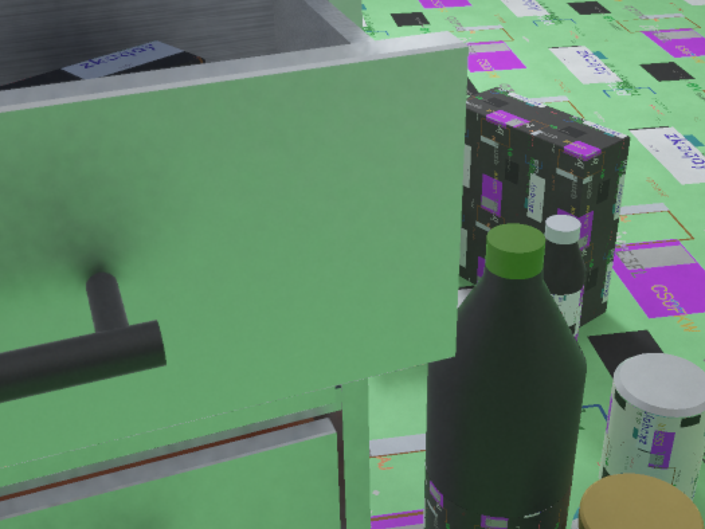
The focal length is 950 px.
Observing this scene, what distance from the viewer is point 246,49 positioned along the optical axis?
396mm

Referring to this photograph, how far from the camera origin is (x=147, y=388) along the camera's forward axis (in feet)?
0.874

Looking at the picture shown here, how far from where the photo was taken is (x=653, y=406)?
2.233 ft

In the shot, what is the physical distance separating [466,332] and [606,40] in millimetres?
1308

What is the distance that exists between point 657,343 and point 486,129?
0.266m

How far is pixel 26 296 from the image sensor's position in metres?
0.240

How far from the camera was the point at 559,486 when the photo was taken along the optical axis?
1.766 ft

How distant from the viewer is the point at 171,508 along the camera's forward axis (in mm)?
465

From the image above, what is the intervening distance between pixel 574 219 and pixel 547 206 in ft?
0.196

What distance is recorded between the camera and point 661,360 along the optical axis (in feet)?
2.376

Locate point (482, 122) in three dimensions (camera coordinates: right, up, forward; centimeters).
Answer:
(12.6, 13.7, 91.9)

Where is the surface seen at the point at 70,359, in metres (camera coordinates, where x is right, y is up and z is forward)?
(-0.063, -0.021, 0.213)

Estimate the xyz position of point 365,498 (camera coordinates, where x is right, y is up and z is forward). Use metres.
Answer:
(0.007, -0.128, 0.525)

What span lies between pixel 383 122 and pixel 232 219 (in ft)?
0.153

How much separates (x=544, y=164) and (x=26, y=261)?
2.282ft

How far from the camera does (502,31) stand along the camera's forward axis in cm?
173.0

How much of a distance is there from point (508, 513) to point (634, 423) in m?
0.201

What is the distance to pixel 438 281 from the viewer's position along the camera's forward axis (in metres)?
0.283
